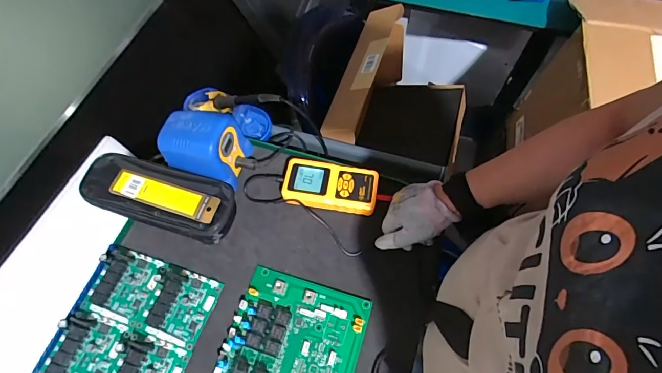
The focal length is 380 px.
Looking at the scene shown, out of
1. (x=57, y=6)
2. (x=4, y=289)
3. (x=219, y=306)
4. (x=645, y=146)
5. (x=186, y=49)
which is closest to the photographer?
(x=645, y=146)

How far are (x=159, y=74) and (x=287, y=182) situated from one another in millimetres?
775

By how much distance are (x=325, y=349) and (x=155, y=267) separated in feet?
0.897

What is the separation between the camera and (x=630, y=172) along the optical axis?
217 mm

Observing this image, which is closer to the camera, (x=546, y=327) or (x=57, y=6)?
(x=546, y=327)

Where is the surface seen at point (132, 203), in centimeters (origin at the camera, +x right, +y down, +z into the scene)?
(-29.2, 2.4, 55.4)

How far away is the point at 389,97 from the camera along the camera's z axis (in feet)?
3.254

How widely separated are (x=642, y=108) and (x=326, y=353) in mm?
445

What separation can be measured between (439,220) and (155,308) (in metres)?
0.399

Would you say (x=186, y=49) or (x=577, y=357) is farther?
(x=186, y=49)

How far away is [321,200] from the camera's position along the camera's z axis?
0.561 meters

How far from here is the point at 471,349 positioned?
1.078 feet

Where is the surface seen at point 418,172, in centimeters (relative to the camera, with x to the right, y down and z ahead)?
(15.0, -2.3, 64.9)

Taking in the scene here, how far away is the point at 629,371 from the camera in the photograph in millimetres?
176

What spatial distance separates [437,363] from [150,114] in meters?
1.127

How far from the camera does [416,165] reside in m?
0.648

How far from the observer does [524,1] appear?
87.4cm

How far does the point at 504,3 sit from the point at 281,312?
85.2 centimetres

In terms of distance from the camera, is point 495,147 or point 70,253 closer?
point 70,253

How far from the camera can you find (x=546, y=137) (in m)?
0.437

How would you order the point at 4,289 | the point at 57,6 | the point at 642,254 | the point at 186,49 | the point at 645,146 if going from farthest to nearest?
1. the point at 57,6
2. the point at 186,49
3. the point at 4,289
4. the point at 645,146
5. the point at 642,254

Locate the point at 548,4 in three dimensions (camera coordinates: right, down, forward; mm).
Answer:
(515, -429, 893)

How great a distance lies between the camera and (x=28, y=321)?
0.773 metres
